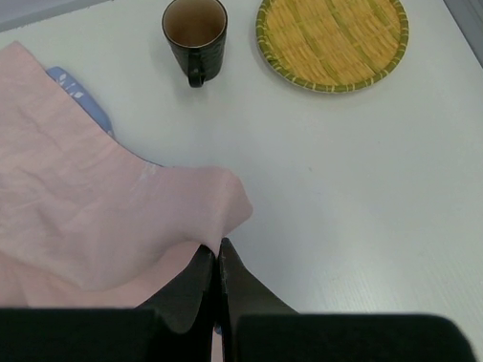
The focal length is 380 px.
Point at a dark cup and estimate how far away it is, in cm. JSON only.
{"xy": [195, 32], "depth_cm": 43.0}
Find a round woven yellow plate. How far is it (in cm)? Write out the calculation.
Location: (332, 29)
Edges: (256, 32), (407, 32)
Span in pixels = 407 - 256 = 151 px
Real span ~ 17.6 cm
Distance from the camera = focal length * real span / span in pixels = 380 * 17.6 / 151 = 44.3 cm
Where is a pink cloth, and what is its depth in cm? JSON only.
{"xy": [59, 193], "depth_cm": 41.5}
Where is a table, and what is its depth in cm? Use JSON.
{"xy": [374, 183], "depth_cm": 40.7}
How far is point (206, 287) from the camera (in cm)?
9.6
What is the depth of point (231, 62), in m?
0.46
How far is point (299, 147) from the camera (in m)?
0.42
